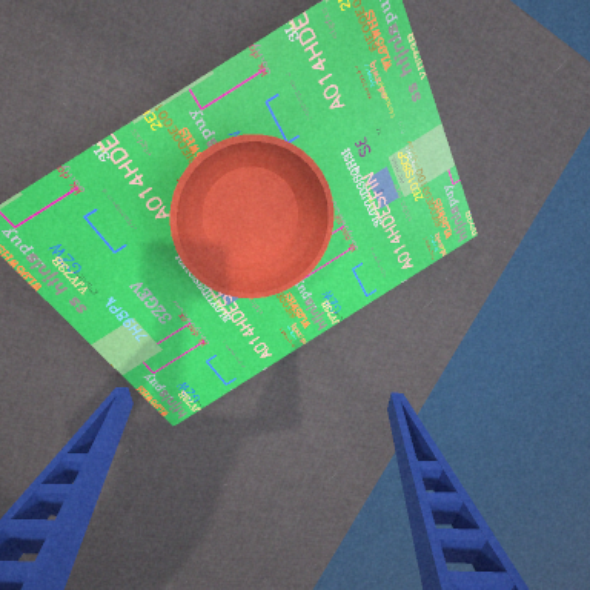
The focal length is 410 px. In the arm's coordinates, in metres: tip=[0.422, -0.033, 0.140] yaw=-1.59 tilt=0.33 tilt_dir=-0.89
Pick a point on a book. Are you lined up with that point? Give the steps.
Book: at (125, 185)
Where the gripper would land: (226, 283)
Offset right in the picture ≈ -0.043 m
Offset up in the picture ≈ 0.047 m
Picture right, in the arm's axes = (cos(yaw), sin(yaw)) = (cos(-1.59), sin(-1.59)) = (-0.019, -1.000)
Picture up, in the arm's axes = (-sin(yaw), cos(yaw)) = (1.000, -0.019)
Move = offset right · picture right + offset up · picture up = -0.043 · (-0.019, -1.000) + 0.047 · (1.000, -0.019) = (0.048, 0.042) m
New position = tip + move = (0.422, -0.033) + (0.048, 0.042) = (0.470, 0.009) m
Distance to move = √(0.048² + 0.042²) = 0.064 m
Lined up (within 0.02 m)? 0.064 ≥ 0.02, so no
